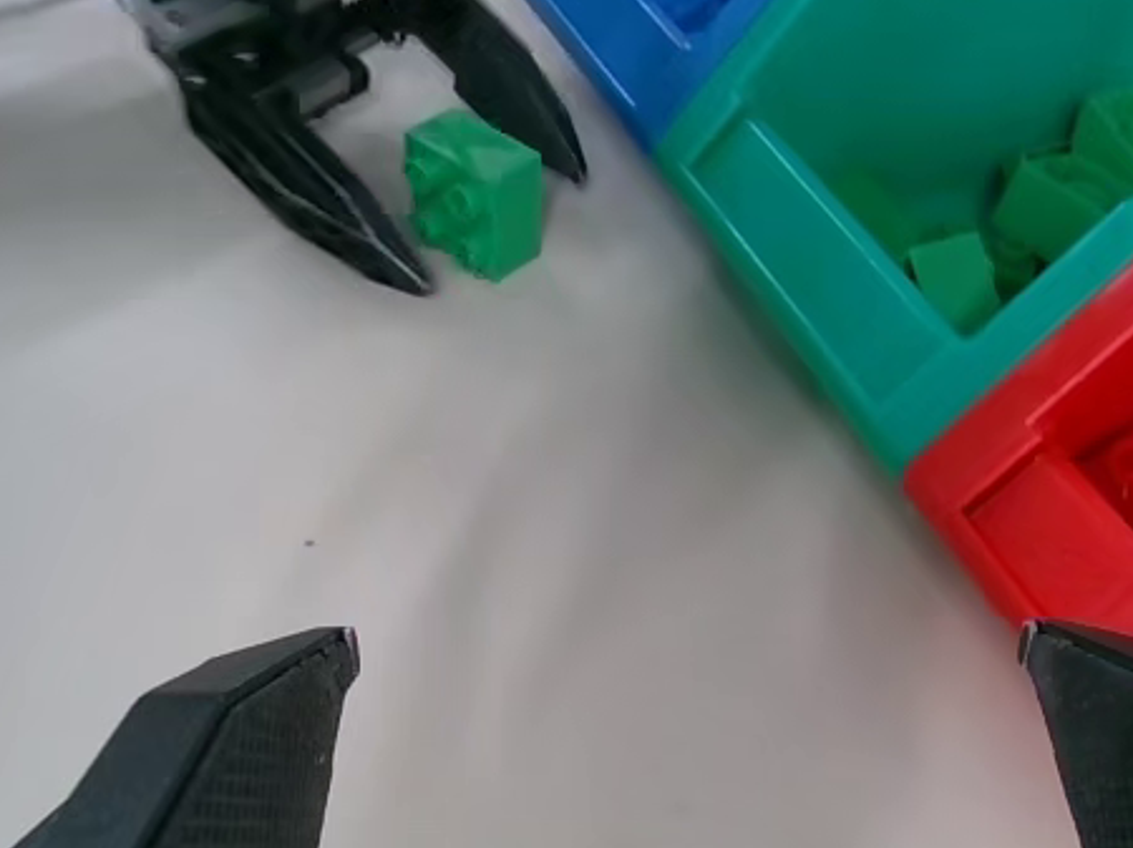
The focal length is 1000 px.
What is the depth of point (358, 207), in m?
0.247
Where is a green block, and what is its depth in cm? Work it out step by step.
Pixel: (474, 179)
Edges: (474, 117), (474, 273)
Size in pixels = 273 - 117 = 156 px
Physical size ≈ 3.8 cm
Depth = focal length * physical size / size in pixels = 1000 * 3.8 / 156 = 24.4 cm
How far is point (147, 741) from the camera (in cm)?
7.0
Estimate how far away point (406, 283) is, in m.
0.255
